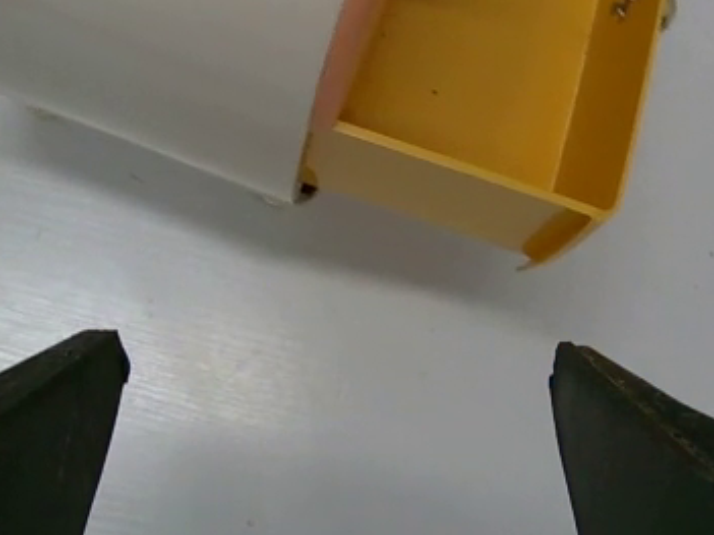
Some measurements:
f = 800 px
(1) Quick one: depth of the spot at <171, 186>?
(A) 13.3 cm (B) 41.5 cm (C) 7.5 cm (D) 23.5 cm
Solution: B
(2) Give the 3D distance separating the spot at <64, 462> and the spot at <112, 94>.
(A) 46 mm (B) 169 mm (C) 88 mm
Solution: B
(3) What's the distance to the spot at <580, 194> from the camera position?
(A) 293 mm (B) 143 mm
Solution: A
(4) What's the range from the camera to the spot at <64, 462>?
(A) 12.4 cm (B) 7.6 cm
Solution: A
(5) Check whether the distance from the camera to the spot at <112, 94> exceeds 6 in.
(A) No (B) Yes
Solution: B
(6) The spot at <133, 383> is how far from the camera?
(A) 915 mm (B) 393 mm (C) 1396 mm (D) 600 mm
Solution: B
